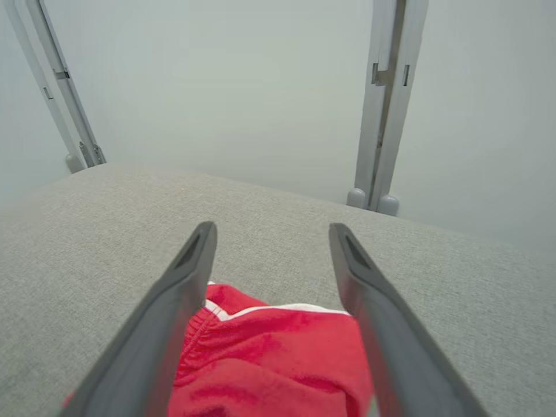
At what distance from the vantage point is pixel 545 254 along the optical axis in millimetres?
304

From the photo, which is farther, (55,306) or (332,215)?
(332,215)

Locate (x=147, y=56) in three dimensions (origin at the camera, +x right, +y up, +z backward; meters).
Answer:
(-0.344, 0.401, -0.727)

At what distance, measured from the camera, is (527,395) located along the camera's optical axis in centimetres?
18.3

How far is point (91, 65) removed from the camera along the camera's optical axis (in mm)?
831

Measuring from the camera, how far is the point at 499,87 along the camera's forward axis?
1.530ft

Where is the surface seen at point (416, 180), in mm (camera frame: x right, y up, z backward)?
(284, 58, -608)

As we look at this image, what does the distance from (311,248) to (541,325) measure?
19.6cm

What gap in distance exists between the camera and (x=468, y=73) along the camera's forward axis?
0.48m

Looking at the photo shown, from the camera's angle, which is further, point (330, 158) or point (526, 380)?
point (330, 158)

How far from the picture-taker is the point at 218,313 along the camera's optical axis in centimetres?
19.1

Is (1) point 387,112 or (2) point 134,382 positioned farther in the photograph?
(1) point 387,112

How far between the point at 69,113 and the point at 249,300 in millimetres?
1040

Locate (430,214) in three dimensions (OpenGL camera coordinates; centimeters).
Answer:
(32.5, -1.3, -63.0)

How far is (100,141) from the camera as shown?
100.5 cm

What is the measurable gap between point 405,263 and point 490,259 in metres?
0.09

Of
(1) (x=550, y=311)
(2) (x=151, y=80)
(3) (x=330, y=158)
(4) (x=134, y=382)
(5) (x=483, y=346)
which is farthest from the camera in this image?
(2) (x=151, y=80)

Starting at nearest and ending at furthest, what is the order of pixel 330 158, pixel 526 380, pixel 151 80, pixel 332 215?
pixel 526 380 → pixel 332 215 → pixel 330 158 → pixel 151 80

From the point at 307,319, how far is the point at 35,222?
0.41m

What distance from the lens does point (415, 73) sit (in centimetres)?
51.0

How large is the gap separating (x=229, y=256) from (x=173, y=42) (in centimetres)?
62.6

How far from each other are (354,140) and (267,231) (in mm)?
374

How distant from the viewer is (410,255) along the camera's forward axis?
0.978ft
